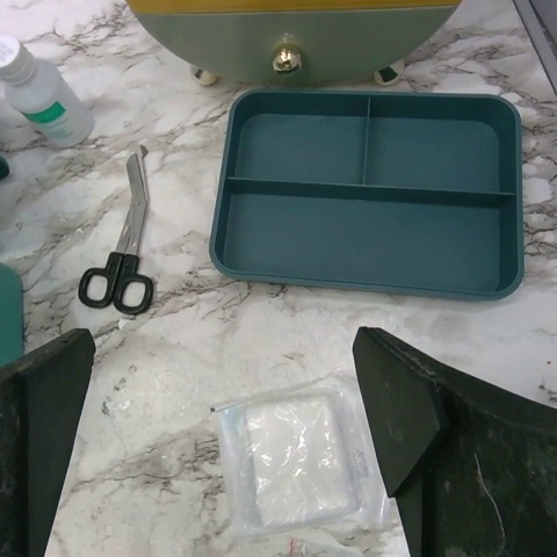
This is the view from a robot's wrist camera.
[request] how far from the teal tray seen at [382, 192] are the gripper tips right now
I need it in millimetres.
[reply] approximately 237 millimetres
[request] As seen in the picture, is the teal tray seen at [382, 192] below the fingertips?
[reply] no
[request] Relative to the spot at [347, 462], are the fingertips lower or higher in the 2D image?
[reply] higher
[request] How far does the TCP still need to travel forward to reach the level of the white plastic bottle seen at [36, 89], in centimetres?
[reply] approximately 25.1 centimetres
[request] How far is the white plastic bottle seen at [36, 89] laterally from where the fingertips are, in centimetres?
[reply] 14.6 centimetres to the left
